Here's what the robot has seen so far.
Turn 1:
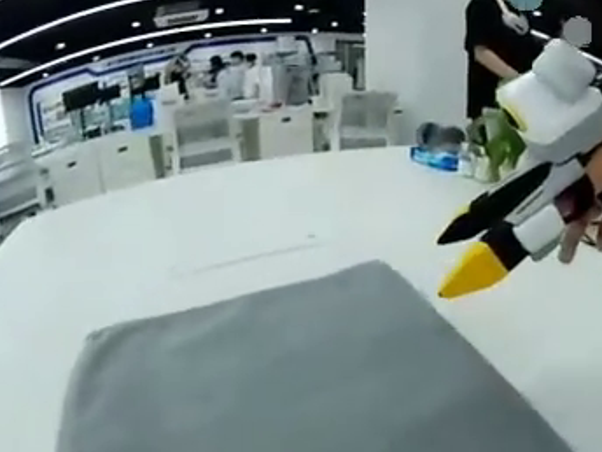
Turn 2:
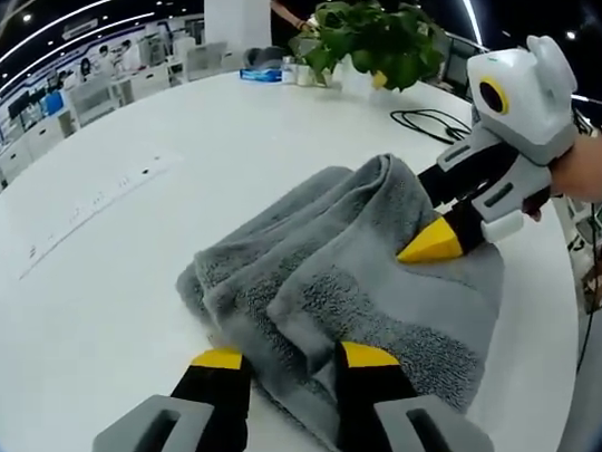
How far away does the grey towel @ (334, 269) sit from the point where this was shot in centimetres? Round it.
about 13 centimeters

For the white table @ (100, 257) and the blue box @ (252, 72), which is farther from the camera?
the blue box

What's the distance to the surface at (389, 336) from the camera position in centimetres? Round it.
about 12 centimeters

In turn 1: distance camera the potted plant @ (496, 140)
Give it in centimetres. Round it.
about 69 centimeters

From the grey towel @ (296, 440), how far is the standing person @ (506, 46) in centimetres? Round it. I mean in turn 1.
about 184 centimeters

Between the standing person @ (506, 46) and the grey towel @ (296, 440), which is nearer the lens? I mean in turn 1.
the grey towel

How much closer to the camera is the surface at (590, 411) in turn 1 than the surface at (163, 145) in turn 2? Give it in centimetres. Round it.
10 centimeters

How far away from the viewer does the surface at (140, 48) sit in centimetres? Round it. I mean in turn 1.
about 558 centimeters

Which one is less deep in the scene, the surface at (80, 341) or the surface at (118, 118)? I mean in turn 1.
the surface at (80, 341)

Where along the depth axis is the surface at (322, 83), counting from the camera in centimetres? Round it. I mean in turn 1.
about 348 centimeters

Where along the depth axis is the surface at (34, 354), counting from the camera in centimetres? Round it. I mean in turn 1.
about 33 centimeters

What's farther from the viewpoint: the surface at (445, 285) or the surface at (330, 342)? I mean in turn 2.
the surface at (445, 285)

